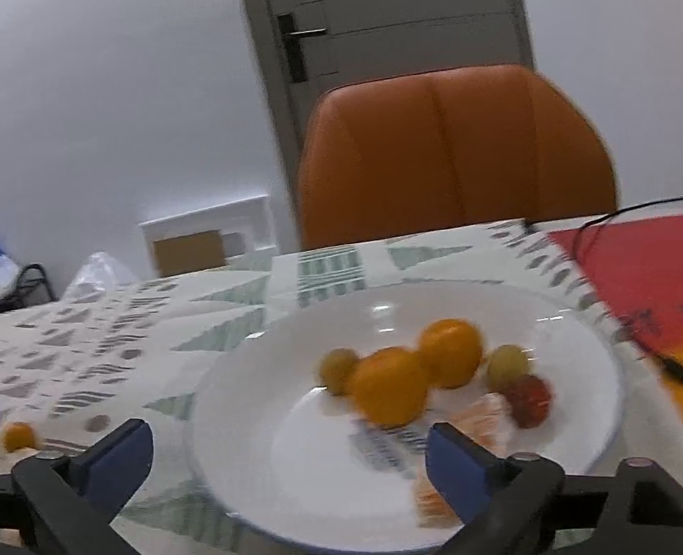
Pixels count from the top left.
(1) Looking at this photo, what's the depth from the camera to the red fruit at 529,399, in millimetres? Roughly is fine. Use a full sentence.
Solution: The distance between the camera and the red fruit at 529,399 comes out to 228 millimetres.
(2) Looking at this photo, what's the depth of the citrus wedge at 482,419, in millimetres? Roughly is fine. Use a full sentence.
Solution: The distance between the camera and the citrus wedge at 482,419 comes out to 223 millimetres.
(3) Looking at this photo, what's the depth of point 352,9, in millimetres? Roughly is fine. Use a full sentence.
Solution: The distance between the camera and point 352,9 comes out to 1511 millimetres.
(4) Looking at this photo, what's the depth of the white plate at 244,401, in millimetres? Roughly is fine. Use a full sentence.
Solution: The distance between the camera and the white plate at 244,401 comes out to 271 millimetres.
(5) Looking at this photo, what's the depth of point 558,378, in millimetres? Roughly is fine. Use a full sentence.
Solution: The distance between the camera and point 558,378 comes out to 244 millimetres.
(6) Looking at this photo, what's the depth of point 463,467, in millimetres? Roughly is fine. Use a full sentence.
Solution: The distance between the camera and point 463,467 comes out to 105 millimetres.
